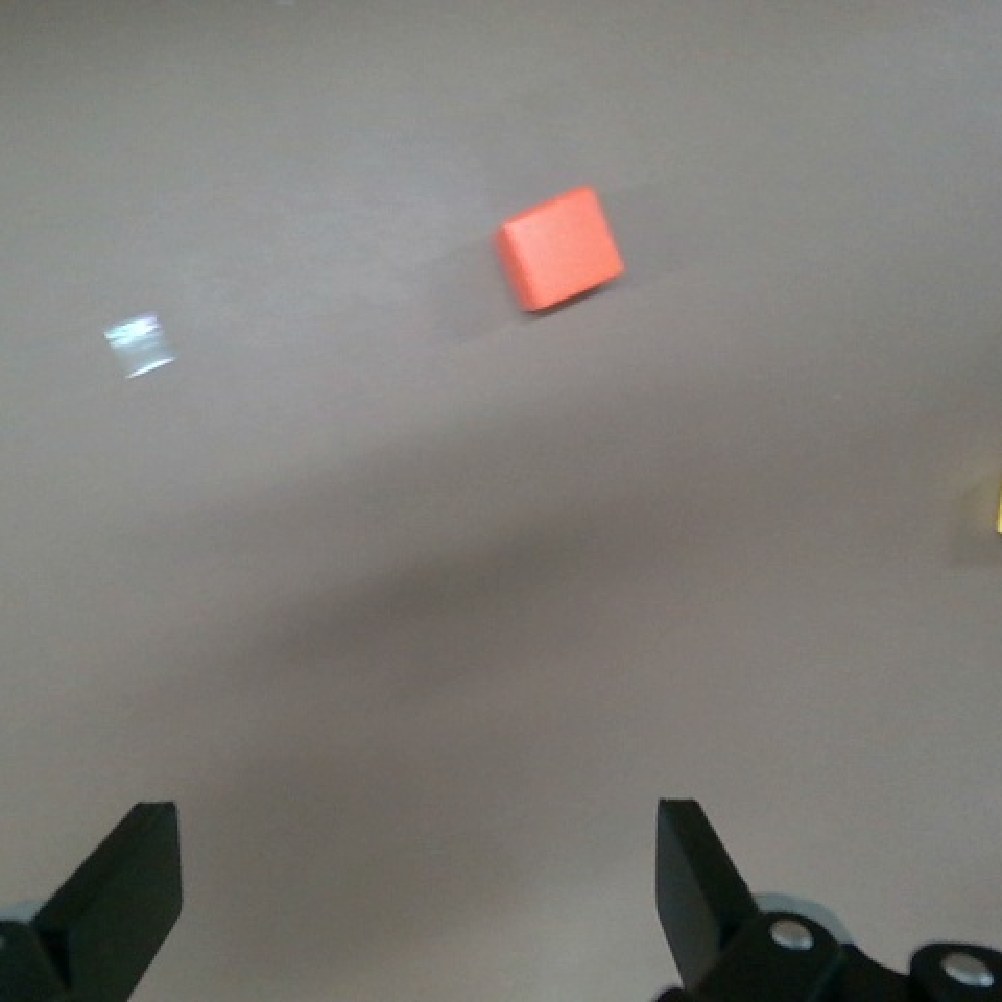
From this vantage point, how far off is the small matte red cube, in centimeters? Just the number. 43.2
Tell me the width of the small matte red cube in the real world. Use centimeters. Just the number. 6.2
